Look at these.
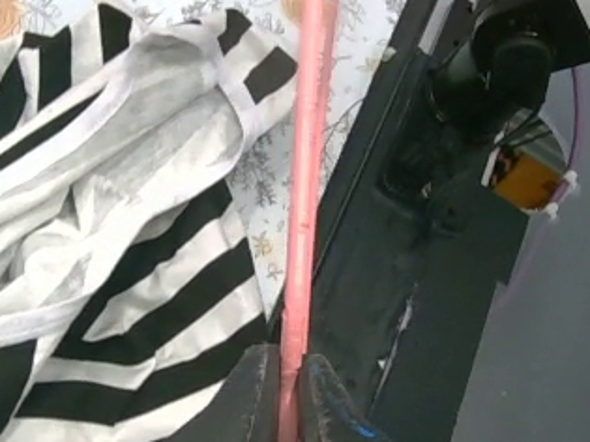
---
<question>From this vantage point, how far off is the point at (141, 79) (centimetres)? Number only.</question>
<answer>40.0</answer>
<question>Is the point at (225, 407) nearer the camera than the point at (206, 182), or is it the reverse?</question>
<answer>point at (225, 407)</answer>
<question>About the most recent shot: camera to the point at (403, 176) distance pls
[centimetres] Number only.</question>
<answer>50.3</answer>
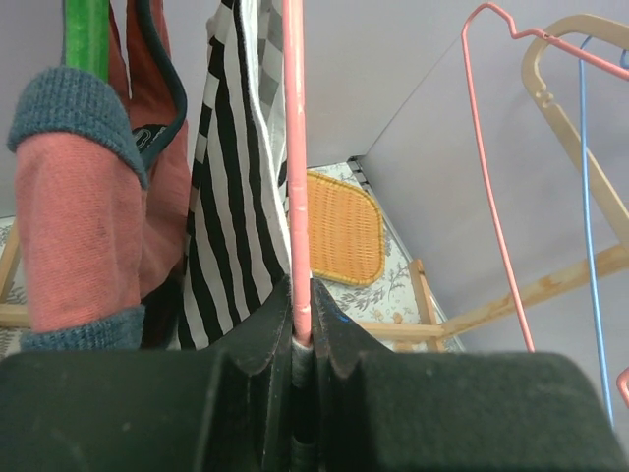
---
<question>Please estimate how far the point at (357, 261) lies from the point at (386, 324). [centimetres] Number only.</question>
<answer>11.9</answer>
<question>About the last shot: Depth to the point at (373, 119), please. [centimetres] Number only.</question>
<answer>70.1</answer>
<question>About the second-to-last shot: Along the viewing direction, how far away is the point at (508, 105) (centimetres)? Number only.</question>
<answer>49.2</answer>
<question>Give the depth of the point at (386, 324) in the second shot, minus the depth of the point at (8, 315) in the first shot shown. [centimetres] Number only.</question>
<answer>27.6</answer>
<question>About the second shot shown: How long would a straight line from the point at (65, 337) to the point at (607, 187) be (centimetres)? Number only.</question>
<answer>42.1</answer>
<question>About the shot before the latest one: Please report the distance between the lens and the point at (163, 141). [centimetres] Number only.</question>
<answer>40.1</answer>
